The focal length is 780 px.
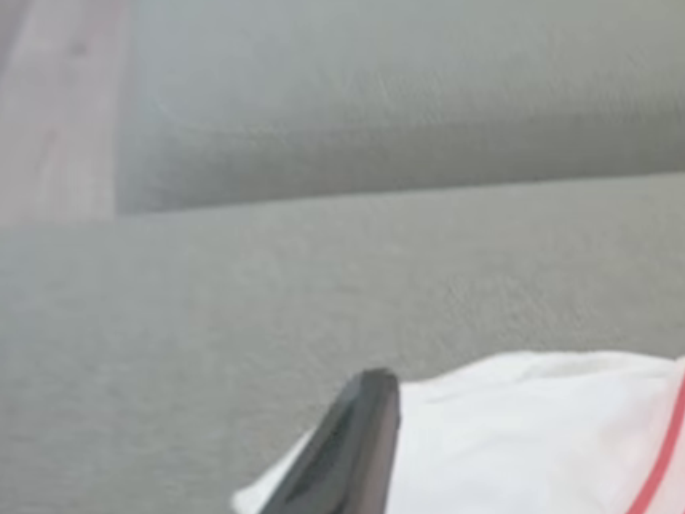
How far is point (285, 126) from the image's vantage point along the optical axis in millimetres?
538

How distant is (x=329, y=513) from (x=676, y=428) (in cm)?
15.5

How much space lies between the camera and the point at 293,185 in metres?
0.53

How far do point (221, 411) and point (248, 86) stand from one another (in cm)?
32.6

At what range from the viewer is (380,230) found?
1.216 ft

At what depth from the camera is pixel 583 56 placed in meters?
0.58

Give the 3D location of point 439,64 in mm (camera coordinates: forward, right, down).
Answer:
(565, 70, -136)

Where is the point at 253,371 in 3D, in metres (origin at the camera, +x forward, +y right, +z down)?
(0.291, -0.030, 0.041)

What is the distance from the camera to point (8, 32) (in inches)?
60.83

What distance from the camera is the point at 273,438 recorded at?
264 millimetres

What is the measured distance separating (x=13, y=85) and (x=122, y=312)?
1159mm

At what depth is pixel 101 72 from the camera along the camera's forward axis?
1403mm

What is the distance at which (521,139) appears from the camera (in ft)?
1.78

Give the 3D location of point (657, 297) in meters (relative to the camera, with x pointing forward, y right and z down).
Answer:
(0.305, 0.129, 0.016)

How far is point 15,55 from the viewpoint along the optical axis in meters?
1.47

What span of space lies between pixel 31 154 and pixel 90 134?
0.08m

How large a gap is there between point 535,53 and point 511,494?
45.4 centimetres

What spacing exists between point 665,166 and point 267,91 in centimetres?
28.6
